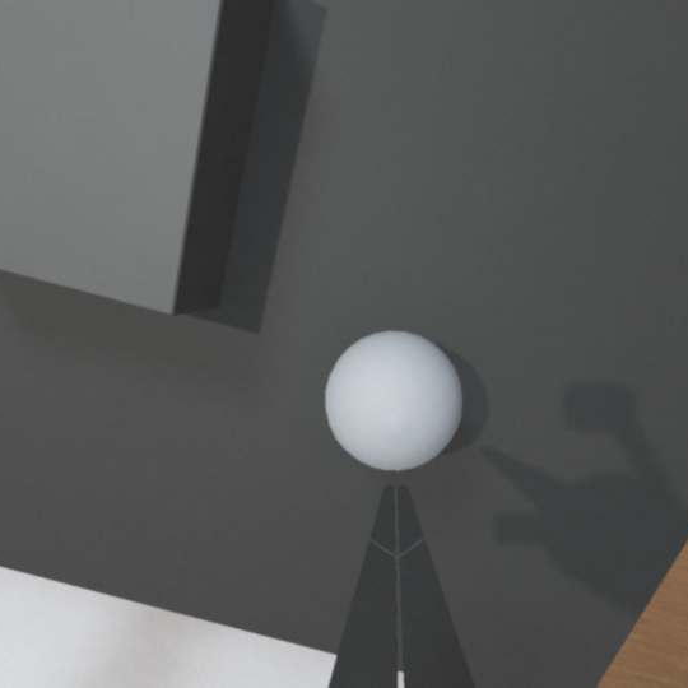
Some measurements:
- sideways and vertical correction to aim the gripper at the ball? In centimeters, please. Answer in a sentence.
- The sideways and vertical offset from the gripper's axis to the ball is 0.0 centimetres left and 1.7 centimetres up.
- How far left or right should I steer the arm to line up with point (354,221)? In centimeters, please. Answer in a sentence.
- The arm's lateral step to align the jaws with point (354,221) is 2.3 centimetres left.
- Would a 2 centimetres advance of the TCP along its approach vector fall short of the ball? Yes or no?
- yes
